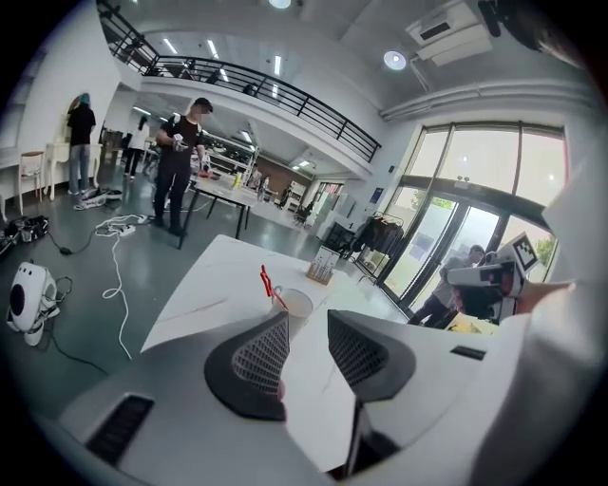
Find the depth of point 410,233. Round it. Answer in a sentence.
The camera sees point 410,233 at a depth of 2.6 m.
Find the cup and give the pixel. If something is missing from the image, reply null.
296,302
